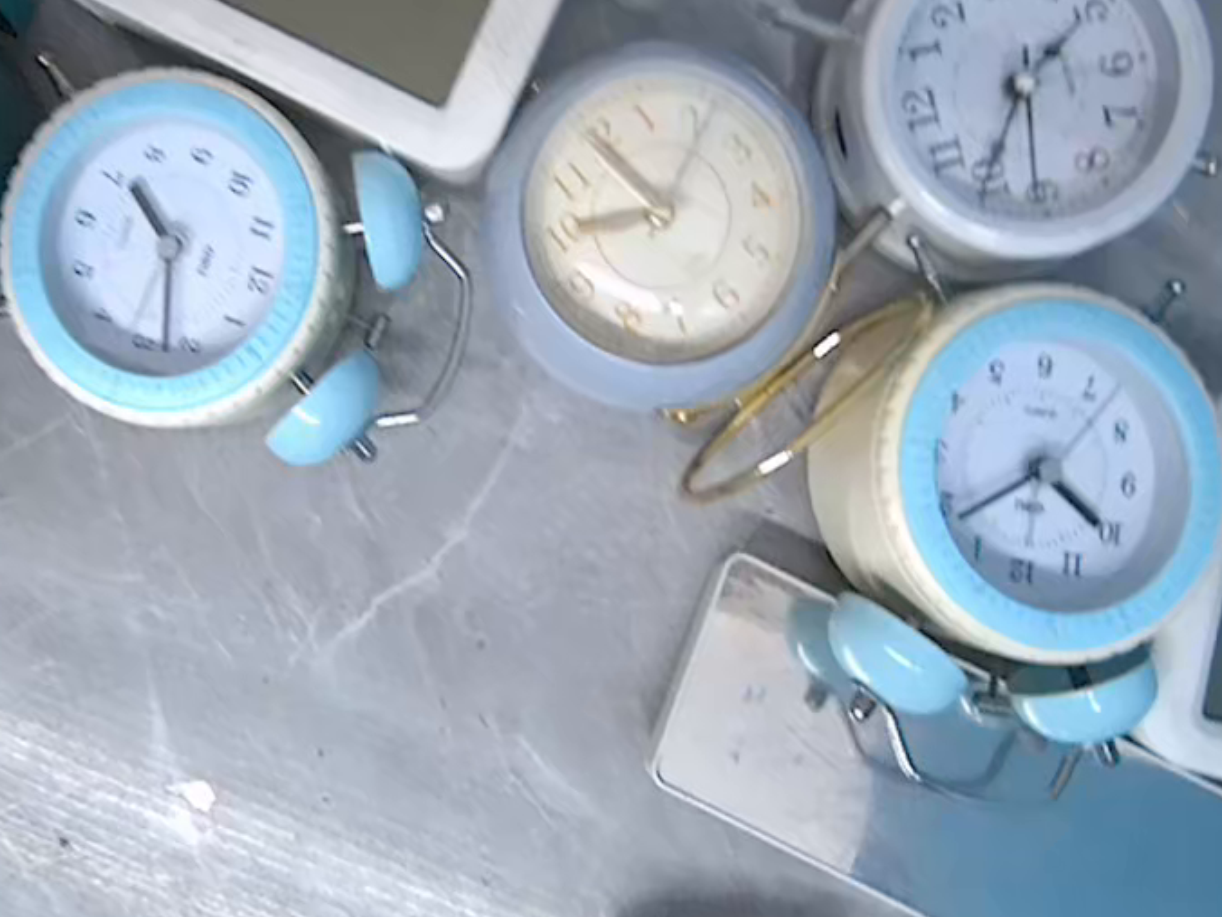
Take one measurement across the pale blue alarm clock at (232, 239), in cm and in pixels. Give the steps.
Physical size ≈ 7.6 cm
Edge pixels: (159, 425), (283, 114)
Size in pixels = √((283 − 159)² + (425 − 114)²) = 335 px
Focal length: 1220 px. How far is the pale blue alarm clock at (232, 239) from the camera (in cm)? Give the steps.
Depth = focal length × physical size / size in pixels = 1220 × 7.6 / 335 = 27.7 cm
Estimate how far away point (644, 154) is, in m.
0.300
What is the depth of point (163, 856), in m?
0.341
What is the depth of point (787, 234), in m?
0.295
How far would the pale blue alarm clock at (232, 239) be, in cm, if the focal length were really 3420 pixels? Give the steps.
Depth = focal length × physical size / size in pixels = 3420 × 7.6 / 335 = 77.6 cm
